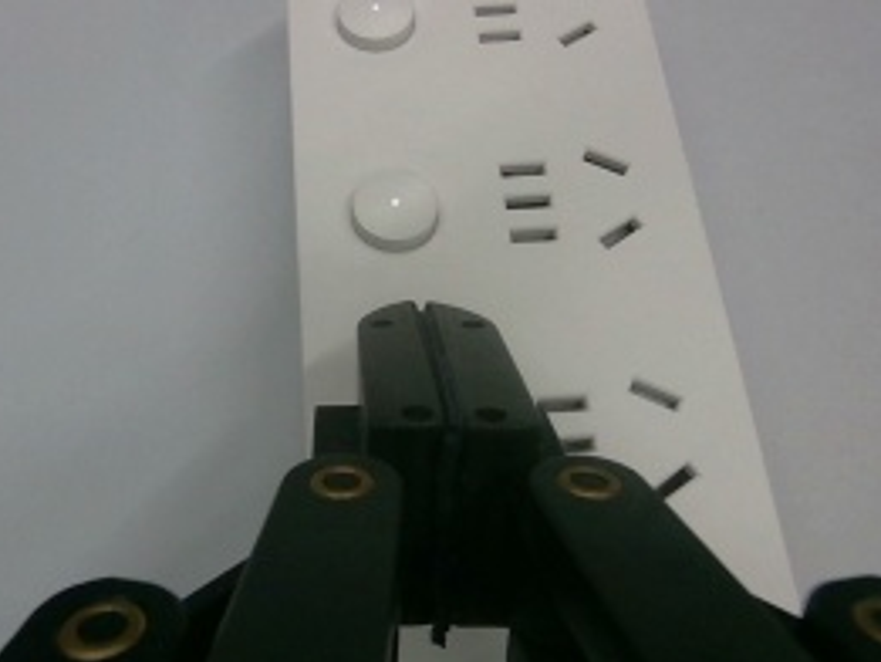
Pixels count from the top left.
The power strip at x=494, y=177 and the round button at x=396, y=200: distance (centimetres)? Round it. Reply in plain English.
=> The power strip at x=494, y=177 and the round button at x=396, y=200 are 2 cm apart.
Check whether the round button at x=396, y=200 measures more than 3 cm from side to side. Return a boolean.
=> false
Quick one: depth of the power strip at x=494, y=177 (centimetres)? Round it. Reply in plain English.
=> The z-distance from the camera to the power strip at x=494, y=177 is 12 cm.
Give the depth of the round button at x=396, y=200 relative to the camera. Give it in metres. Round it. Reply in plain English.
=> The round button at x=396, y=200 appears at a camera distance of 0.12 m.
